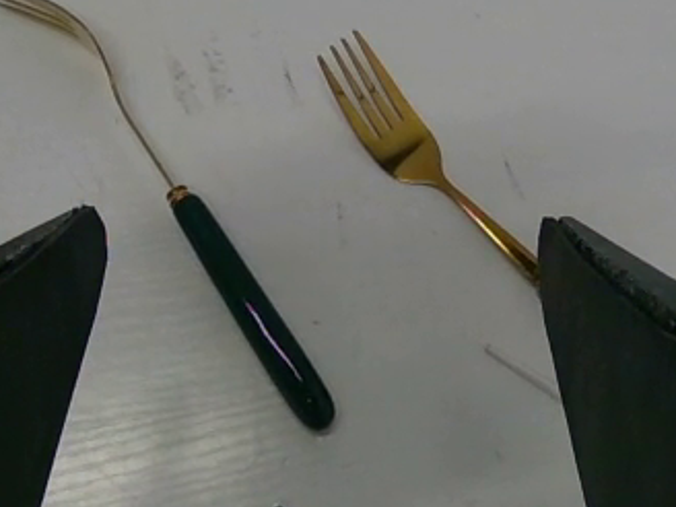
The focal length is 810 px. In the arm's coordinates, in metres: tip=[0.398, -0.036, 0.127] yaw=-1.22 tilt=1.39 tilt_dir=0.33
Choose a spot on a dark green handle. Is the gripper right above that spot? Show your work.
Dark green handle: pixel (258, 320)
Spot straight below the gripper: (294, 366)
Offset right in the picture: about -0.011 m
Offset up in the picture: about 0.014 m
Picture right, in the arm's axes = (cos(yaw), sin(yaw)) = (cos(-1.22), sin(-1.22)) = (0.344, -0.939)
Picture up, in the arm's axes = (-sin(yaw), cos(yaw)) = (0.939, 0.344)
Move = offset right * picture right + offset up * picture up = -0.011 * (0.344, -0.939) + 0.014 * (0.939, 0.344) = (0.009, 0.015) m
Target = tip + move = (0.398, -0.036) + (0.009, 0.015) = (0.407, -0.021) m
Distance to move = sqrt(0.009^2 + 0.015^2) = 0.017 m
Lined up (within 0.02 m)? 0.017 < 0.02, so yes
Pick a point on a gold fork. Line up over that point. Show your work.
Gold fork: pixel (382, 118)
Spot straight below the gripper: (294, 366)
Offset right in the picture: about 0.027 m
Offset up in the picture: about 0.089 m
Picture right, in the arm's axes = (cos(yaw), sin(yaw)) = (cos(-1.22), sin(-1.22)) = (0.344, -0.939)
Picture up, in the arm's axes = (-sin(yaw), cos(yaw)) = (0.939, 0.344)
Move = offset right * picture right + offset up * picture up = 0.027 * (0.344, -0.939) + 0.089 * (0.939, 0.344) = (0.093, 0.005) m
Target = tip + move = (0.398, -0.036) + (0.093, 0.005) = (0.491, -0.031) m
Distance to move = sqrt(0.093^2 + 0.005^2) = 0.093 m
Lined up already (within 0.02 m)? 0.093 >= 0.02, so no
